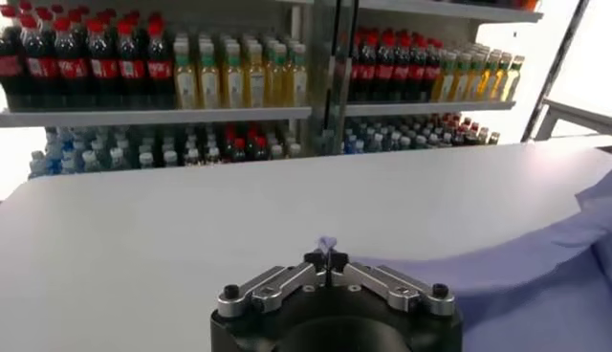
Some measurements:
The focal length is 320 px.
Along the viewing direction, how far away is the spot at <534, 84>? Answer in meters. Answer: The depth is 1.706 m.
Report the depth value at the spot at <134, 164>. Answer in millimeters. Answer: I'd estimate 1038 mm.
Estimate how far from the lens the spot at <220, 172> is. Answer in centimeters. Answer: Maybe 51.7 cm.
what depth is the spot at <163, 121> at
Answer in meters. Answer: 0.956 m, roughly.
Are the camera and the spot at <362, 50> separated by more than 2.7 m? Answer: nope
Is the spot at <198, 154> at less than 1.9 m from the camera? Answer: yep
